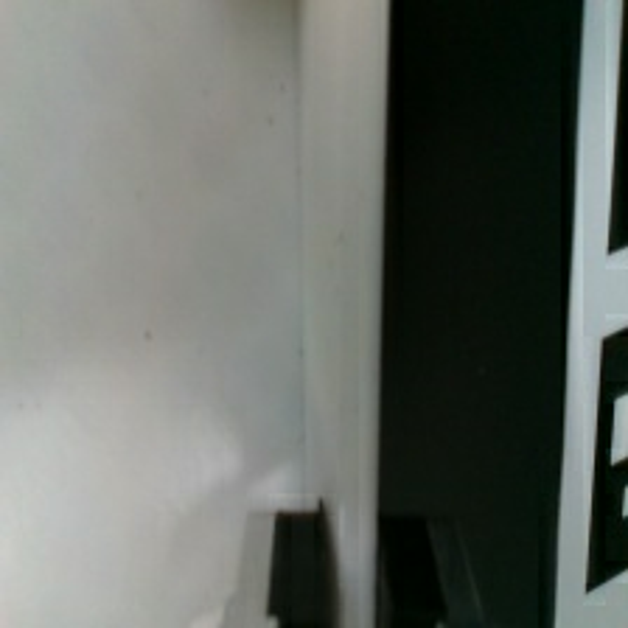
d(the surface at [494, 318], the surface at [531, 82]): 3.3 centimeters.
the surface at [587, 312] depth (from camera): 12.0 centimeters.
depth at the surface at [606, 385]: 12.6 centimeters.
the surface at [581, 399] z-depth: 12.5 centimeters.
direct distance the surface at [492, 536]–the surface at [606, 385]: 4.1 centimeters.
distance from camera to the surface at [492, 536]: 12.6 centimeters.
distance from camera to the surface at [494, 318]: 11.3 centimeters.
